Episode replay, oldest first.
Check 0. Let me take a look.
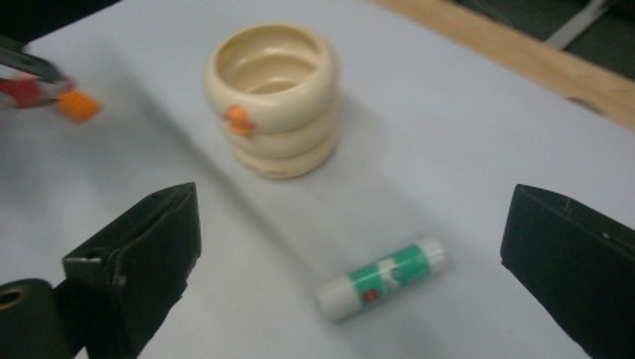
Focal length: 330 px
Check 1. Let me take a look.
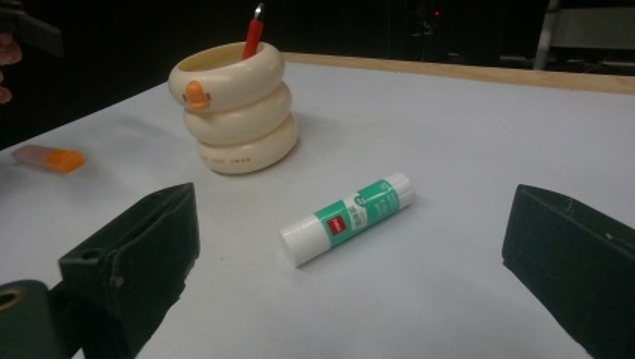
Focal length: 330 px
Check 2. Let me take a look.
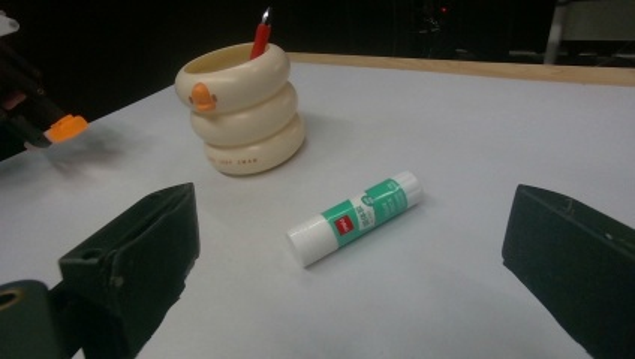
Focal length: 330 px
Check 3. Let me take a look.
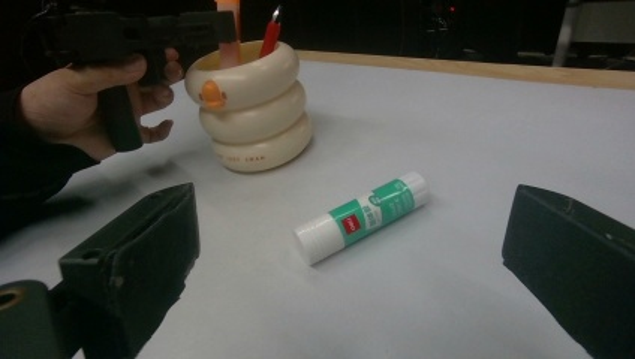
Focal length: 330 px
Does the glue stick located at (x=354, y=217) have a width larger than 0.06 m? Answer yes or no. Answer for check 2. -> No
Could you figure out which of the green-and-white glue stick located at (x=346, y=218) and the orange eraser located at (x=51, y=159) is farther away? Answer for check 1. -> The orange eraser is farther.
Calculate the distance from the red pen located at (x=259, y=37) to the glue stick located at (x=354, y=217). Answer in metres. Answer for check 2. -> That's roughly 0.190 m.
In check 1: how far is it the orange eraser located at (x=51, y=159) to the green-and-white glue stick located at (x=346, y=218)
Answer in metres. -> approx 0.374 m
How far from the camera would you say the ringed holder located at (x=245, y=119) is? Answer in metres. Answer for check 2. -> Roughly 0.270 m from the viewpoint.
